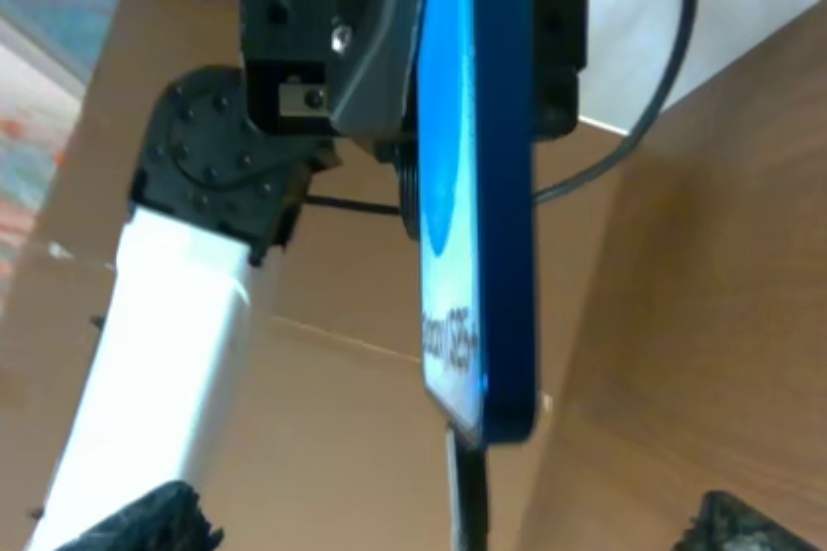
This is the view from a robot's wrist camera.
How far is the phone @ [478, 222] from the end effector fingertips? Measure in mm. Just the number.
45
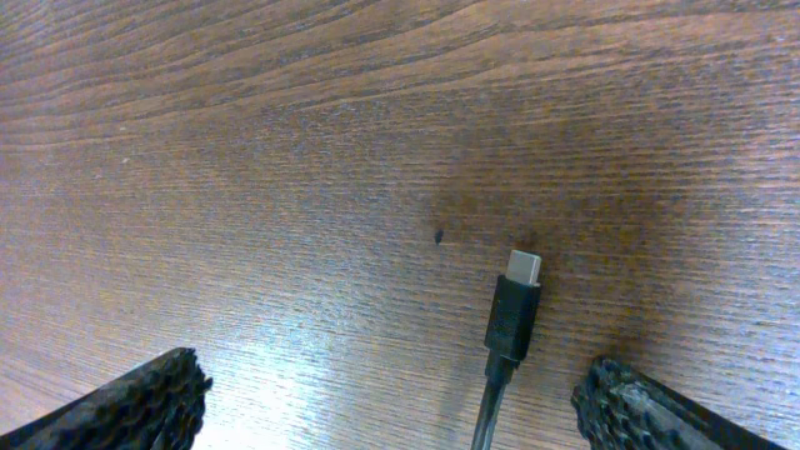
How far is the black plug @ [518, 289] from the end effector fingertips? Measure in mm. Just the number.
35
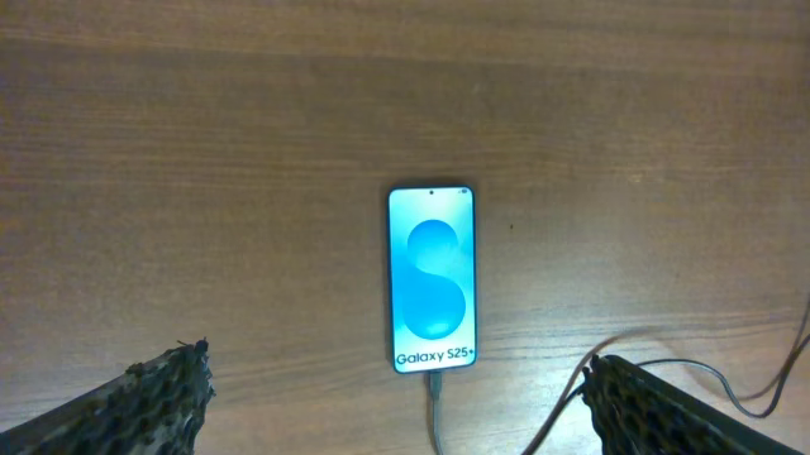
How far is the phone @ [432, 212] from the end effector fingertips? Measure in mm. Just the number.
252
